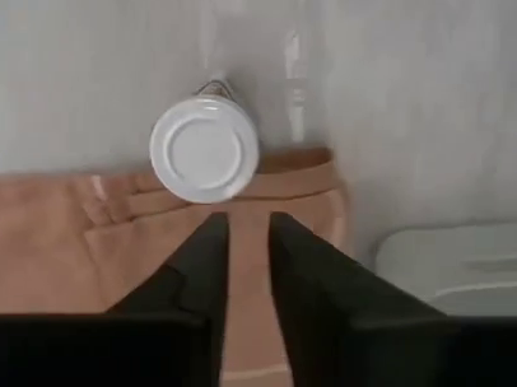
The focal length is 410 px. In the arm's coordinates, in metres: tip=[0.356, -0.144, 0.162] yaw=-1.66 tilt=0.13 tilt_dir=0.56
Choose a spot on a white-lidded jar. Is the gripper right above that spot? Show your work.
White-lidded jar: pixel (205, 148)
Where the gripper would land: (251, 171)
Error right in the image ≈ -0.018 m
Error up in the image ≈ 0.010 m
Image right, in the arm's axes = (cos(yaw), sin(yaw)) = (cos(-1.66), sin(-1.66)) = (-0.089, -0.996)
Image up, in the arm's axes = (-sin(yaw), cos(yaw)) = (0.996, -0.089)
Move = error right × image right + error up × image up = -0.018 × (-0.089, -0.996) + 0.010 × (0.996, -0.089) = (0.012, 0.017) m
Target = tip + move = (0.356, -0.144) + (0.012, 0.017) = (0.368, -0.127) m
Length of the move = √(0.012² + 0.017²) = 0.021 m
Lined up (within 0.02 m)? 0.021 ≥ 0.02, so no
